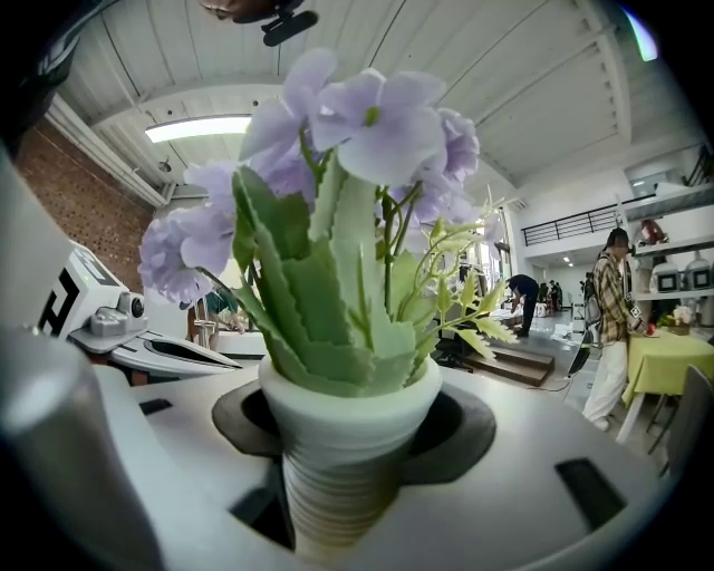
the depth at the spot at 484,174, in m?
1.892 m
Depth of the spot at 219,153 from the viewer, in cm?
149.5 cm
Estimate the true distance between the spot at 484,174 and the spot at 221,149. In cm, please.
364.8 cm
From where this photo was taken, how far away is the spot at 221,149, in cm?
145.7 cm
